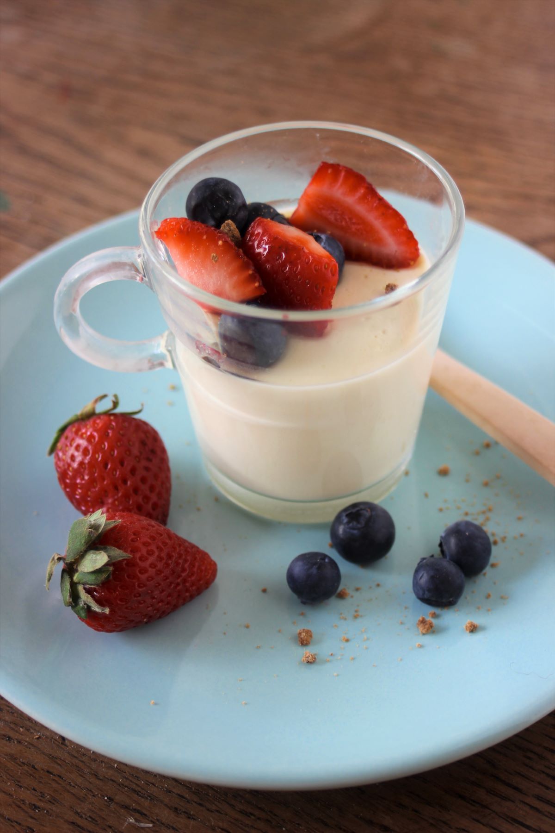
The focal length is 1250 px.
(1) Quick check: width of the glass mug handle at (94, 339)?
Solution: 2.7 cm wide.
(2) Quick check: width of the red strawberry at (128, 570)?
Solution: 2.7 cm wide.
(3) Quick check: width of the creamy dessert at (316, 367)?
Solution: 6.5 cm wide.
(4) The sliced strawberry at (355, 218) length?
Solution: Estimated 3.4 cm.
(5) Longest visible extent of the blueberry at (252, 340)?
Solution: About 1.6 cm.
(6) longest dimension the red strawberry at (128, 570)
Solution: About 3.9 cm.
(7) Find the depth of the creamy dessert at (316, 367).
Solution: 29.7 cm from the camera.
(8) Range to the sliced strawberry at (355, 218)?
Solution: Estimated at 32.0 cm.
